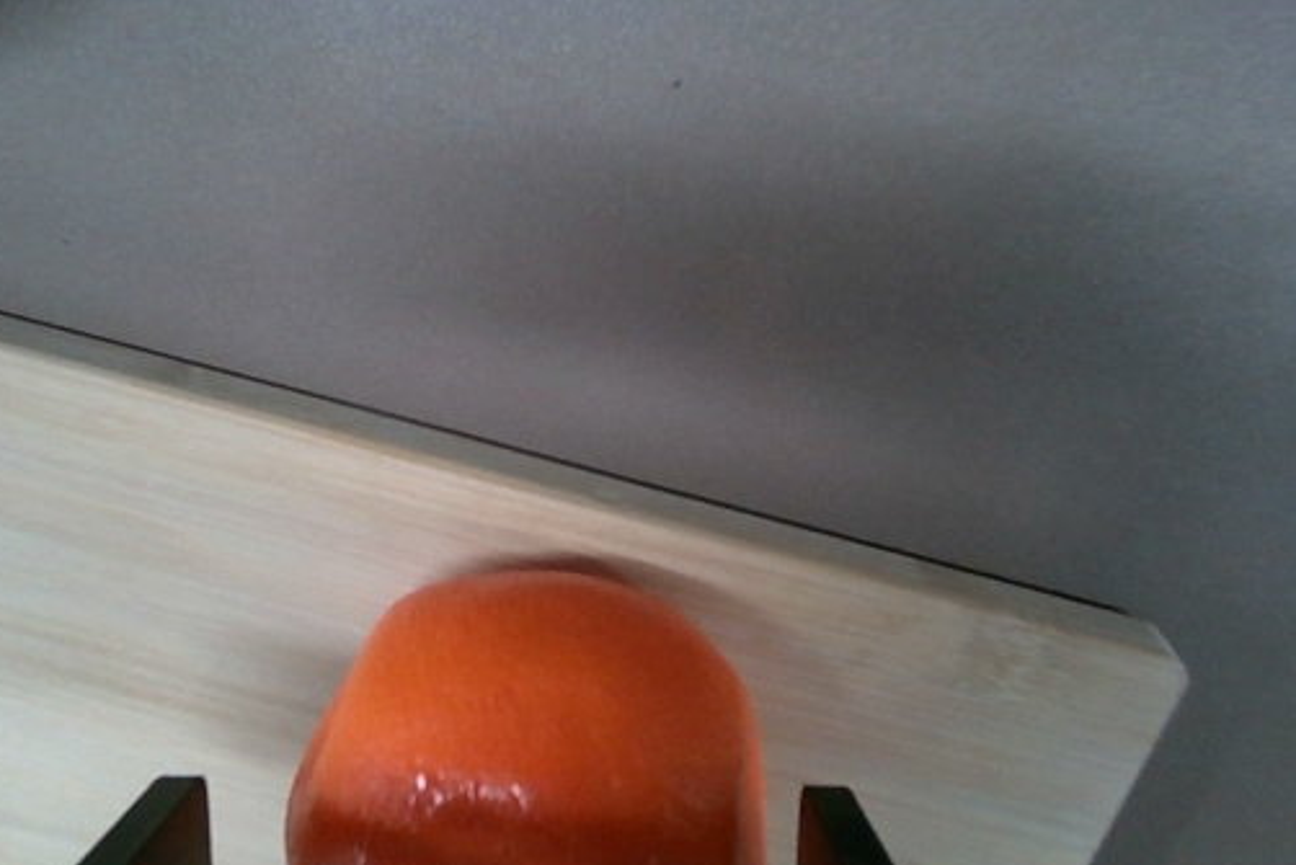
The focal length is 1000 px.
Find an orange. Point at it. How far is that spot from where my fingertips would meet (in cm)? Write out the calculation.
Where the fingertips would meet: at (505, 838), depth ≈ 16.4 cm
Orange: at (527, 824), depth ≈ 12.9 cm
Forward = object depth - fingertip depth = 12.9 - 16.4 = -3.5 cm
Right of the fingertips ≈ 0.5 cm
Down from the fingertips ≈ -1.5 cm
Total distance = √(forward² + right² + down²) = √((-3.5)² + 0.5² + (-1.5)²) = 3.8 cm
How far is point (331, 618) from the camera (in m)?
0.187
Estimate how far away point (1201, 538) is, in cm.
17.6
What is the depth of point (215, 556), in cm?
18.6
